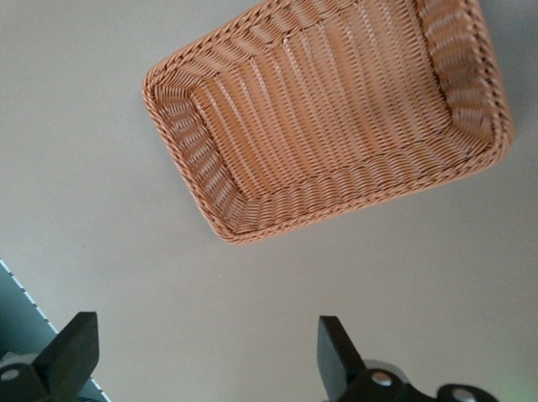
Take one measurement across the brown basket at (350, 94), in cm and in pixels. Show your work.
Physical span ≈ 34.7 cm
Edge pixels: (164, 141), (489, 42)
Span in pixels = √((489 - 164)² + (141 - 42)²) = 340 px
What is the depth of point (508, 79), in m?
0.397
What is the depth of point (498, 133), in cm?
36.2
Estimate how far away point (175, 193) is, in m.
0.557
